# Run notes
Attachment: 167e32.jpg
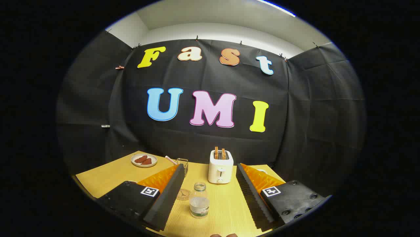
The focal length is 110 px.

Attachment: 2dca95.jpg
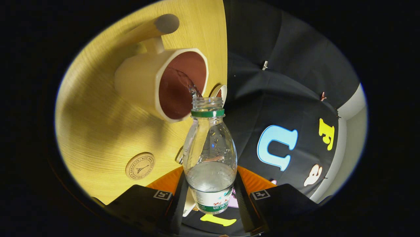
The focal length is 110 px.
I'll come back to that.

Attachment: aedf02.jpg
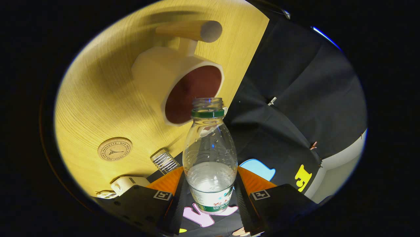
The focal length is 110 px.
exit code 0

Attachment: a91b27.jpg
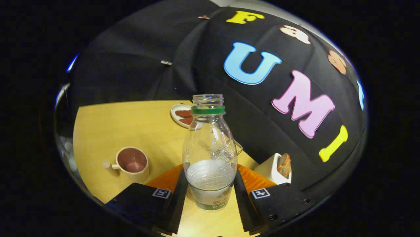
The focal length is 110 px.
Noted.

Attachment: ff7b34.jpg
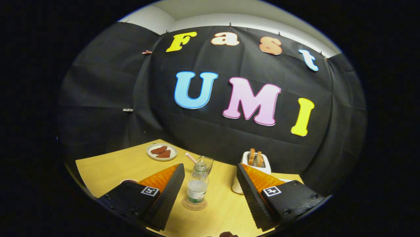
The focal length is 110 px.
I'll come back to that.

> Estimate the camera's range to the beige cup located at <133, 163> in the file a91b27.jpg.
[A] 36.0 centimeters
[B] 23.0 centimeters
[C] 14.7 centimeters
[B]
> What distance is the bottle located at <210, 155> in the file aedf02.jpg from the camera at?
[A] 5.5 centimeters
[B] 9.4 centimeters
[B]
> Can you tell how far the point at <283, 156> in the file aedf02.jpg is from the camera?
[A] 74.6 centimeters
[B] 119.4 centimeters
[A]
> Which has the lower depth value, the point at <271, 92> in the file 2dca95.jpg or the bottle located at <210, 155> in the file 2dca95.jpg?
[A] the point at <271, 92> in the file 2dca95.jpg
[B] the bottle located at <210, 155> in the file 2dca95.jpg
[B]
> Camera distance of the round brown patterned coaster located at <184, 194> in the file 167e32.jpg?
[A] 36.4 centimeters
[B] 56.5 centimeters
[A]
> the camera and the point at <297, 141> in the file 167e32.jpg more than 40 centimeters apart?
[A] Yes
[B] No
[A]
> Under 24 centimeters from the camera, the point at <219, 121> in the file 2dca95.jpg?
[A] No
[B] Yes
[B]
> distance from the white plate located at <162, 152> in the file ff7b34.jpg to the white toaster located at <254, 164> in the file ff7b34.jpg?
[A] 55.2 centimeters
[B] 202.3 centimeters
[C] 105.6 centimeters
[A]
